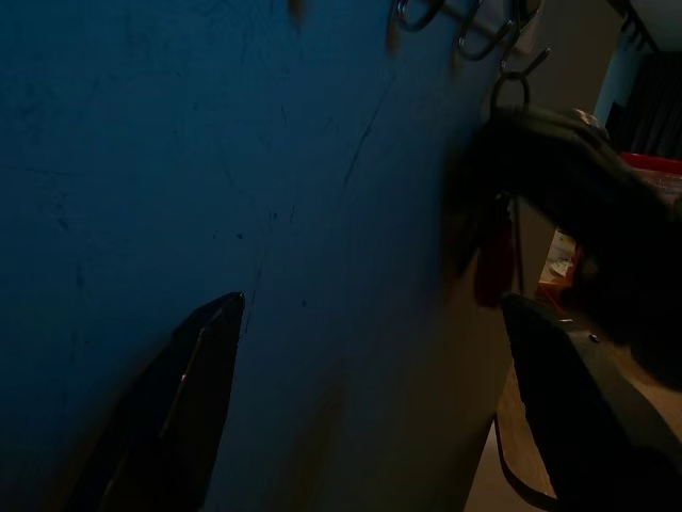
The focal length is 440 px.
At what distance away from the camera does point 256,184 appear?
121 millimetres

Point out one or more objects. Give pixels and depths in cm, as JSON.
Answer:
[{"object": "keys", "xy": [493, 256], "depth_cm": 25.3}]

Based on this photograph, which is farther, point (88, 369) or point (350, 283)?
point (350, 283)

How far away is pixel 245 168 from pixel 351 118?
46 millimetres

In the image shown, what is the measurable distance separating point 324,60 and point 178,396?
0.328 feet

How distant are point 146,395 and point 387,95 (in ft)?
0.415

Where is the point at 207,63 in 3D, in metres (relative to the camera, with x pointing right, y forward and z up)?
(-0.031, 0.099, 0.044)

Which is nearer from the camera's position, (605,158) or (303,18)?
(303,18)

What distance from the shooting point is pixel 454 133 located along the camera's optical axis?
8.03 inches

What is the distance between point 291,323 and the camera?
6.03 inches

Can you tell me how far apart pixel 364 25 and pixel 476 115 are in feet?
0.322

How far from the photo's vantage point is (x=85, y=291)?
0.093 m

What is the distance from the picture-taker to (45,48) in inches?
3.01

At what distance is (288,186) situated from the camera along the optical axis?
0.431 feet

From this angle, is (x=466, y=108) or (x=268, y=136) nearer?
(x=268, y=136)

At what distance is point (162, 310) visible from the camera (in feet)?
0.354

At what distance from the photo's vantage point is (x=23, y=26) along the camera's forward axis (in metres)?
0.074

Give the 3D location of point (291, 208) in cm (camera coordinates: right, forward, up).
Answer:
(-1.7, 13.6, 1.5)
